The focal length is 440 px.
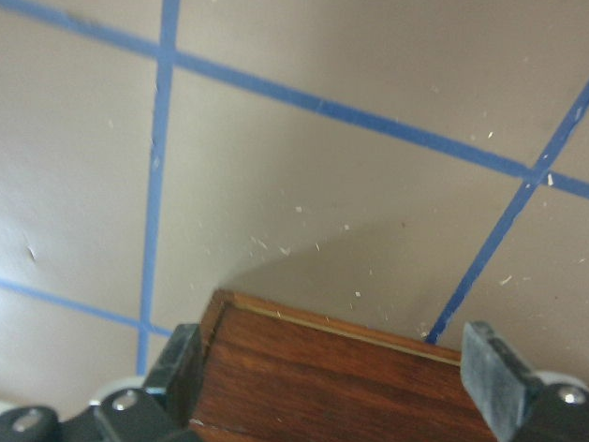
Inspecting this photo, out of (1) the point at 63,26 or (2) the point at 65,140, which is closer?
(1) the point at 63,26

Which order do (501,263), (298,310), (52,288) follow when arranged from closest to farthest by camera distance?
(501,263) < (298,310) < (52,288)

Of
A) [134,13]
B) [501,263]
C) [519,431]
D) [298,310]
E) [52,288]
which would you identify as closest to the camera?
[519,431]

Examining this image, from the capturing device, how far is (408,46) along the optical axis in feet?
0.744

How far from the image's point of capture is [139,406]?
9.6cm

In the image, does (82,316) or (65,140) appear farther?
(82,316)

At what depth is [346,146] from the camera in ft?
0.882

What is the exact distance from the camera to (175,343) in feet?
0.417

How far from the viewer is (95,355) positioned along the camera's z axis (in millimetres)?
477

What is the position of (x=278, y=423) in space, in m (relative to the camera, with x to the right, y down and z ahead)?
(-0.010, 0.128, 0.277)

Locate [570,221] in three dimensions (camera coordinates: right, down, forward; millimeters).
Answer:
(170, 0, 267)

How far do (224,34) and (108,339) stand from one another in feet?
1.128

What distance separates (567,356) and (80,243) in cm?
40.6

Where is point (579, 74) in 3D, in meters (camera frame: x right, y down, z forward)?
(0.143, -0.074, 0.217)

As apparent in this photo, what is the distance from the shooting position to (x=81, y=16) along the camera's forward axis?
10.06 inches

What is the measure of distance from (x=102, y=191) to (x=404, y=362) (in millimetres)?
265

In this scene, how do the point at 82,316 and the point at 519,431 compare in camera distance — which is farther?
the point at 82,316

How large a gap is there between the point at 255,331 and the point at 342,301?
0.240 ft

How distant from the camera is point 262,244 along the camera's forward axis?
0.330m

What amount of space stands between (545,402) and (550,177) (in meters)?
0.193

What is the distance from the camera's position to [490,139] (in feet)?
0.811

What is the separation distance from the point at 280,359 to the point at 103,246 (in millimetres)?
179

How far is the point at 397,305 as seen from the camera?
0.340m
